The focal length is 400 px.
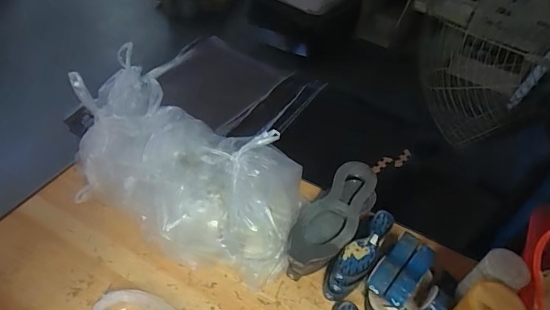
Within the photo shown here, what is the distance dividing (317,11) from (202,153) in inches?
68.83

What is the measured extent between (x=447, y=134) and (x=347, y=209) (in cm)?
45.3

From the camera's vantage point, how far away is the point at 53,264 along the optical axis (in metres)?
0.759

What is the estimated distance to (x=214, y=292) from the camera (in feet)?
2.446

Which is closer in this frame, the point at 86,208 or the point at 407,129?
the point at 86,208

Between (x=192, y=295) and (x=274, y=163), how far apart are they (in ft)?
0.947

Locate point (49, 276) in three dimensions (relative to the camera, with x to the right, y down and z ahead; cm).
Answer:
(-42.0, 22.6, 74.0)

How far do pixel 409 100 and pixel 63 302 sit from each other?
154.7cm

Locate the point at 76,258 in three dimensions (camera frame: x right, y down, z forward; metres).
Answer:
(-0.384, 0.201, 0.767)

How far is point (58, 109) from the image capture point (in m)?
2.371

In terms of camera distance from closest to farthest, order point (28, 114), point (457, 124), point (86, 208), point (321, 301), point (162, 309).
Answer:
point (162, 309) < point (321, 301) < point (86, 208) < point (457, 124) < point (28, 114)

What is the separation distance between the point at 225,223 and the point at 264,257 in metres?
0.108

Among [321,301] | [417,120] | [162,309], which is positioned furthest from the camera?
[417,120]

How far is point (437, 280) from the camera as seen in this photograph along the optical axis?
73.3cm

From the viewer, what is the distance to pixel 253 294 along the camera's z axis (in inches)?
29.55

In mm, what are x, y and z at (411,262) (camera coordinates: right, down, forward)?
(247, 195, 718)

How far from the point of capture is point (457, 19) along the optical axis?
7.091ft

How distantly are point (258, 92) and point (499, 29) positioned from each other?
1.317 metres

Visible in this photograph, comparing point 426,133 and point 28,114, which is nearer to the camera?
point 426,133

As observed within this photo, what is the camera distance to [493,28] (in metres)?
2.064

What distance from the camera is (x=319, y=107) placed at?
196.0 cm

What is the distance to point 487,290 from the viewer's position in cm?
56.3
